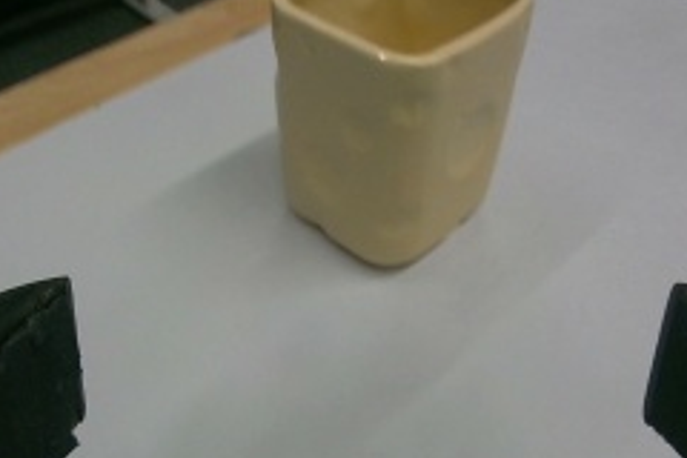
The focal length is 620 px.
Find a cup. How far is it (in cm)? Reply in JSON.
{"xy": [402, 24], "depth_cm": 28.8}
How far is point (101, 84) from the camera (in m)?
0.45
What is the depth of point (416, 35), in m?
0.29
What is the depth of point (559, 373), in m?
0.26
